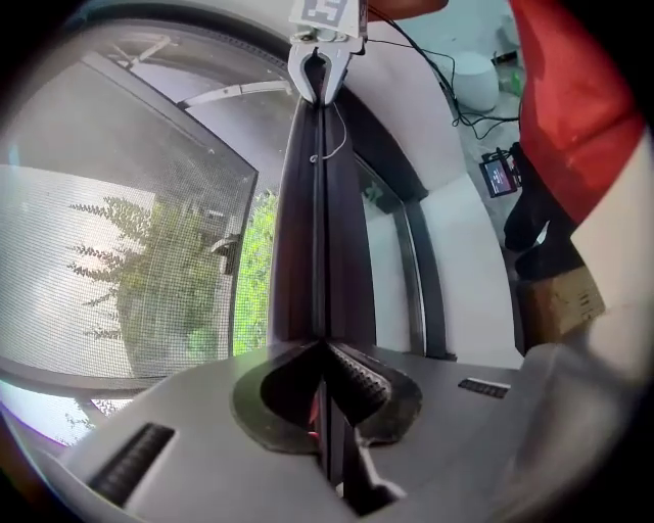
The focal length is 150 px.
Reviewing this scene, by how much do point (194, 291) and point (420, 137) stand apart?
0.86 metres

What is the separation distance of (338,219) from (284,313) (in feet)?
0.30

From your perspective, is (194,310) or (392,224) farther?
(392,224)

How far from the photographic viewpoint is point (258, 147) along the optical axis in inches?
18.93

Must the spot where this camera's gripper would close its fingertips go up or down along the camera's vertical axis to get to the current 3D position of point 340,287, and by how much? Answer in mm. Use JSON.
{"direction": "up", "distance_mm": 31}

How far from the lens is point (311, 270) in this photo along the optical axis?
12.1 centimetres

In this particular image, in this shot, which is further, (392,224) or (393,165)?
(392,224)

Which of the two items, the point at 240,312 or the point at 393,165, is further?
the point at 393,165

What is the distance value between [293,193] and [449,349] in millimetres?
764

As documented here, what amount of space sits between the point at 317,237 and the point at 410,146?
24.23 inches

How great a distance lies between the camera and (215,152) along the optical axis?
1.227ft

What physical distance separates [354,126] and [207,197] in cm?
49.3

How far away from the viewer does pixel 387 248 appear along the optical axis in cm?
75.1

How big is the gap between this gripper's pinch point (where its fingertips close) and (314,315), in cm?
2.1

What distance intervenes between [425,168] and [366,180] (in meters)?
0.27

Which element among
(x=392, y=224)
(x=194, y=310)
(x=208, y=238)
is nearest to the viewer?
(x=194, y=310)

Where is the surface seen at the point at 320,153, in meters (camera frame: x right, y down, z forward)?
(-0.007, -0.120, 0.153)

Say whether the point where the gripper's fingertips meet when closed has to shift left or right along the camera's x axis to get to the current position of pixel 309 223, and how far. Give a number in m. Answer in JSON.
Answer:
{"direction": "left", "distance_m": 0.023}

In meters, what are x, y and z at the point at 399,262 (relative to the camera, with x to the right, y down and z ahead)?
(0.345, 0.007, 0.698)

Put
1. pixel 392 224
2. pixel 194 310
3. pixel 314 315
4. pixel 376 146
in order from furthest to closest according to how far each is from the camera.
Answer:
pixel 392 224, pixel 376 146, pixel 194 310, pixel 314 315

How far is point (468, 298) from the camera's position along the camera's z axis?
49.1 cm

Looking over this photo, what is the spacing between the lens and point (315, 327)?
113 mm

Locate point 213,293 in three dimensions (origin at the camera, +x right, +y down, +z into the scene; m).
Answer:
(-0.301, 0.088, 0.355)

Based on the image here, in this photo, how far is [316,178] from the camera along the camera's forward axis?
0.14 m

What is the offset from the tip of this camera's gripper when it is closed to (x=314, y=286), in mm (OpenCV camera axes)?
(-17, -33, 10)

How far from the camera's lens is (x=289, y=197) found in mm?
130

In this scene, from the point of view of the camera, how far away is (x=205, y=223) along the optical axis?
36.2cm
